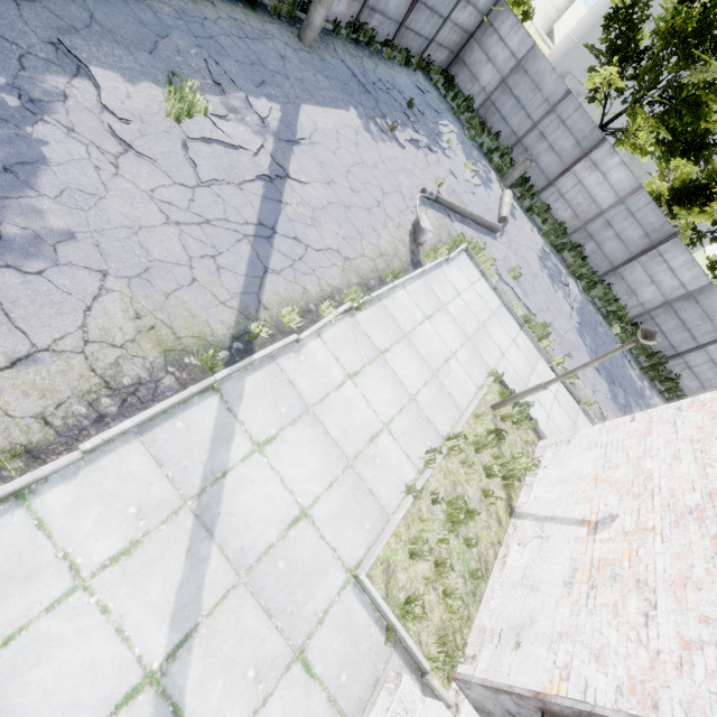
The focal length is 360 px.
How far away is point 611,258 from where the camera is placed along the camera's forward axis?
63.7 ft

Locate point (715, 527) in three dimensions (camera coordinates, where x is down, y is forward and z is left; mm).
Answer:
(2032, 4320, -4300)

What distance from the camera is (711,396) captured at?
6.29 m

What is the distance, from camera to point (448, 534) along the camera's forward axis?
578cm

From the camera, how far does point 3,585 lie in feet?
9.43

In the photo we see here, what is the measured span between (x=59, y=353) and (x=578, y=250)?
74.3 feet

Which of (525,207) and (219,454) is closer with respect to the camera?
(219,454)

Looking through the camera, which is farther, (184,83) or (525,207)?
(525,207)

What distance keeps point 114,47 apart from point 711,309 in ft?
82.0

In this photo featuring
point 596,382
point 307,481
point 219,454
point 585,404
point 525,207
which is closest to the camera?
point 219,454

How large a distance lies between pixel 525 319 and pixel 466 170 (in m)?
7.29

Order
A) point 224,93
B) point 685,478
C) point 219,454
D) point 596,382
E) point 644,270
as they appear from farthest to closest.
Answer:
point 644,270 > point 596,382 > point 224,93 > point 685,478 > point 219,454

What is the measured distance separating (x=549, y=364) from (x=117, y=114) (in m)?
11.7

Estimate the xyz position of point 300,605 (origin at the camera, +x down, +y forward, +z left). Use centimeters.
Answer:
(280, 407, 66)

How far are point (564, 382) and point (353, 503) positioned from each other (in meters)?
8.71

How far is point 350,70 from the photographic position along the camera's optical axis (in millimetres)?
11969

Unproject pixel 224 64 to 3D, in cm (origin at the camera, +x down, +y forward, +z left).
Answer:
(-638, 777, 290)

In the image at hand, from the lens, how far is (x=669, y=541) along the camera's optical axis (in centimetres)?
452

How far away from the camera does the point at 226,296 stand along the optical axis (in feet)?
17.3

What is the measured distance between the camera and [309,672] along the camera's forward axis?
3838mm

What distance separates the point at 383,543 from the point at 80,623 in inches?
129

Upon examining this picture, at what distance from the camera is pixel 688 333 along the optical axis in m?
18.8

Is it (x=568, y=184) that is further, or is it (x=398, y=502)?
(x=568, y=184)
